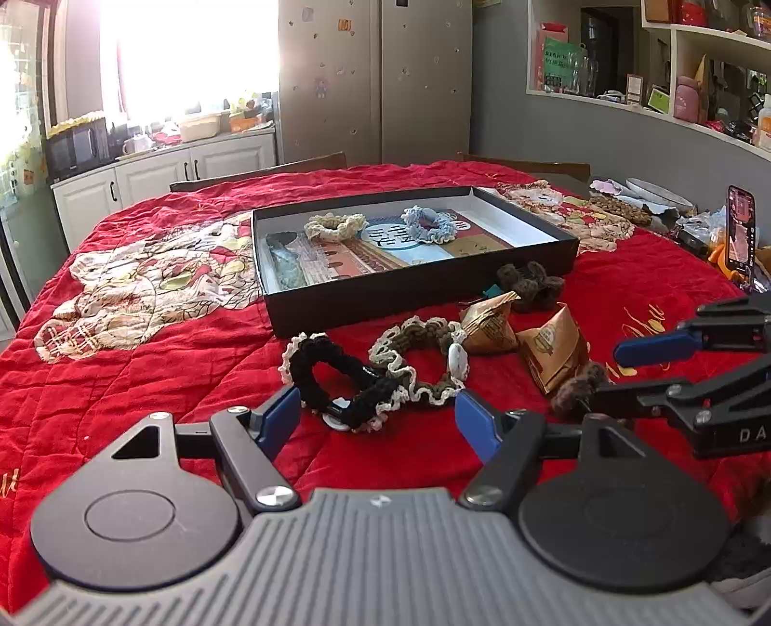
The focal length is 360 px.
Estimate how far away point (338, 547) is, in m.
0.04
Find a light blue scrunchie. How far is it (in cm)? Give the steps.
Position in the image: (429, 220)
Edges: (404, 220), (456, 231)
Apparent span = √((456 - 404)² + (231 - 220)²) = 53 px
True span ≈ 6.2 cm
Depth = focal length · true span / apparent span = 360 · 6.2 / 53 = 42.1 cm
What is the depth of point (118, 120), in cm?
144.8
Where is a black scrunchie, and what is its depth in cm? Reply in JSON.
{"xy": [376, 390], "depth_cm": 19.0}
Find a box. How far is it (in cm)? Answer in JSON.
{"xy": [386, 272], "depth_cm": 27.1}
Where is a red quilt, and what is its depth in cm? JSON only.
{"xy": [218, 359], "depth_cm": 24.4}
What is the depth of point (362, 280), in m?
0.27
